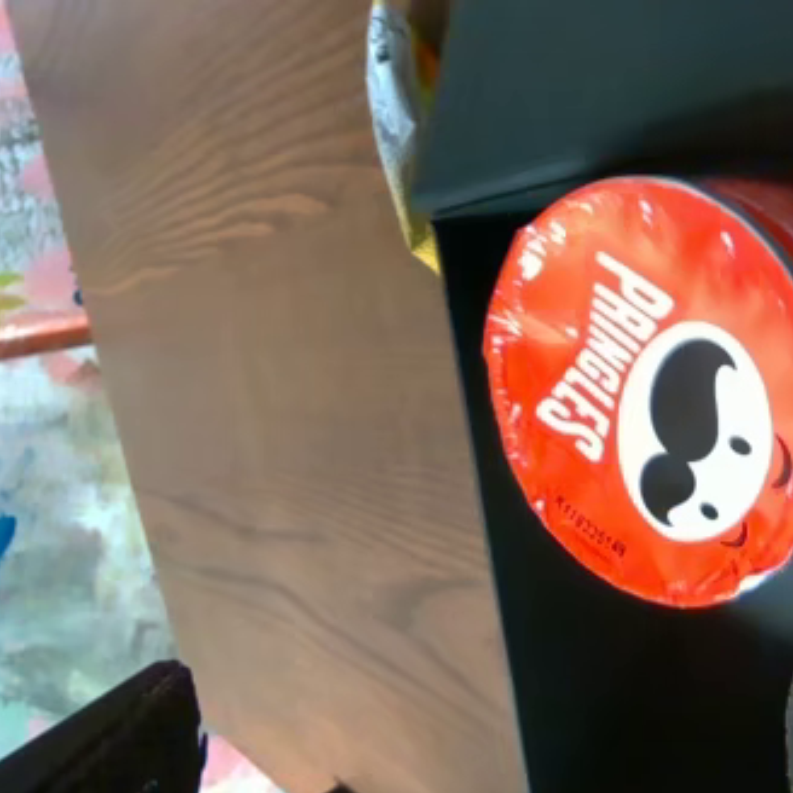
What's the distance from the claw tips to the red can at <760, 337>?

6.5 cm.

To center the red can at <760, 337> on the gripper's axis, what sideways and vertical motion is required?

3.9 cm to the right, 3.7 cm up.

